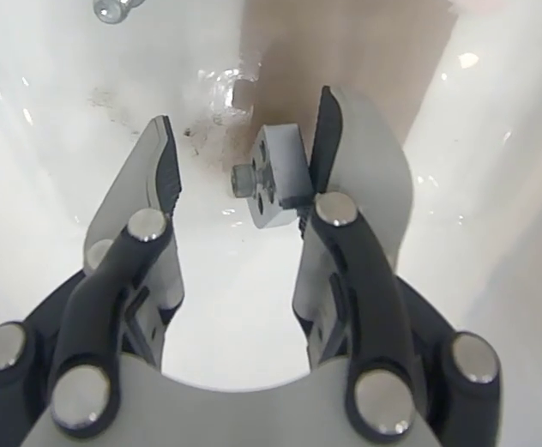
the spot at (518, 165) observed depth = 170 mm
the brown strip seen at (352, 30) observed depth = 113 mm
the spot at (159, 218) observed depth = 90 mm
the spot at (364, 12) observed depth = 109 mm
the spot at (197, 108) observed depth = 129 mm
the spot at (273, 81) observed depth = 124 mm
